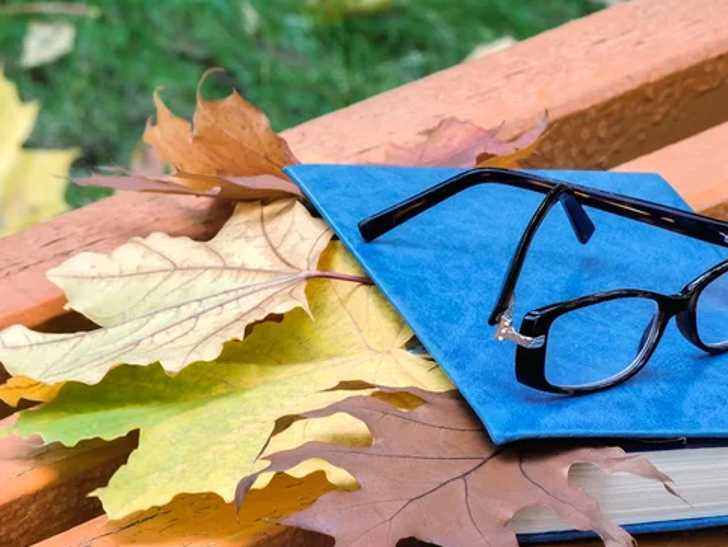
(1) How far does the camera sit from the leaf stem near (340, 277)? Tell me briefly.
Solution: Looking through the camera, the leaf stem near (340, 277) is about 68.6 cm away.
